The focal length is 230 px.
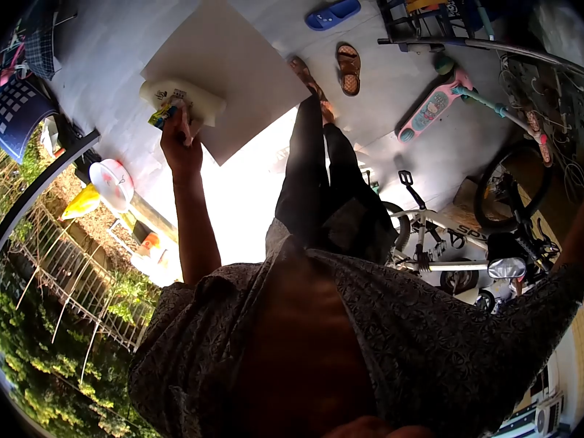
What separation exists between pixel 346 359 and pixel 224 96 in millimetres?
435

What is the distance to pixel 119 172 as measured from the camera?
1660 millimetres

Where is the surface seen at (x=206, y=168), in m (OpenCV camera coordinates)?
(-0.659, -0.386, 1.615)

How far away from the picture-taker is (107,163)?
1672 millimetres

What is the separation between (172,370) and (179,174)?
0.331m

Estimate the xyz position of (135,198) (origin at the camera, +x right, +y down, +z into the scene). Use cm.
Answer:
(-170.4, -22.4, 201.2)

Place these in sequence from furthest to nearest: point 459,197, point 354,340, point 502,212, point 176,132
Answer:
point 459,197, point 502,212, point 176,132, point 354,340

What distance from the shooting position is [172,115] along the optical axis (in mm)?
339

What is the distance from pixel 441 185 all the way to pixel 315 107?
0.972 meters

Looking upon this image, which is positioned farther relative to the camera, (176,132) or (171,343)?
(176,132)

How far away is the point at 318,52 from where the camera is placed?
0.910 m

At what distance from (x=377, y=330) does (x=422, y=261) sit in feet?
2.758

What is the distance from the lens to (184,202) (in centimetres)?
39.6

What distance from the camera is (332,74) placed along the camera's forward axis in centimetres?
97.9

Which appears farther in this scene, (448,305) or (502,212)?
(502,212)

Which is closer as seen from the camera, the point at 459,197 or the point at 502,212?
the point at 502,212

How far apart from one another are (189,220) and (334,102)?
39.96 inches

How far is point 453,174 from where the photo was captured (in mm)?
1178

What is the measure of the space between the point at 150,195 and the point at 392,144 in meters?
2.295

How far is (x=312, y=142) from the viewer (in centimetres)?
83.0

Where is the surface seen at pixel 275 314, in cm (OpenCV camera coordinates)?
(-1.8, 9.9, 21.7)

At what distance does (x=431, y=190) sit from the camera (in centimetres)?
124.9

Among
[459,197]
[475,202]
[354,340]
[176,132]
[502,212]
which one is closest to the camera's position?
[354,340]
